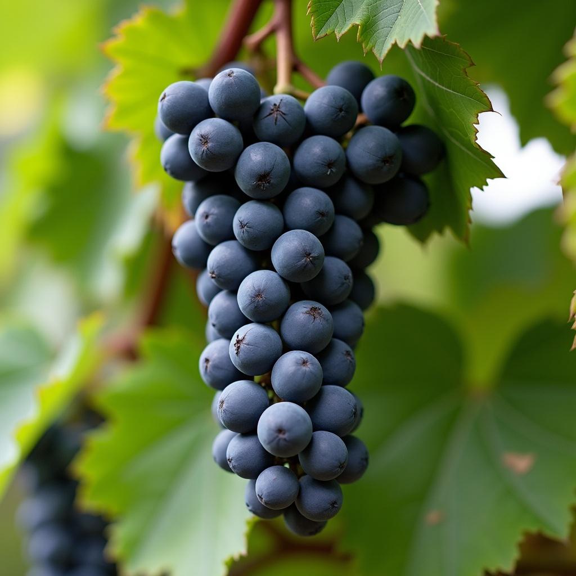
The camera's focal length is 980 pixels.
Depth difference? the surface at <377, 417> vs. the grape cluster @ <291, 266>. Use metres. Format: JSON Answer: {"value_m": 0.120}
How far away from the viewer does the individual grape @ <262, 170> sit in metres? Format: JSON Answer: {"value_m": 0.276}
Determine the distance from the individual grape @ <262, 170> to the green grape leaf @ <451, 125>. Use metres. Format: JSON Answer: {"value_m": 0.061}
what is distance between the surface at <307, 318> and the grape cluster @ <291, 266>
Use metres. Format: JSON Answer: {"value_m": 0.015}
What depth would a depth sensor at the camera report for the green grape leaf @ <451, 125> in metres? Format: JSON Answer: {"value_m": 0.294}
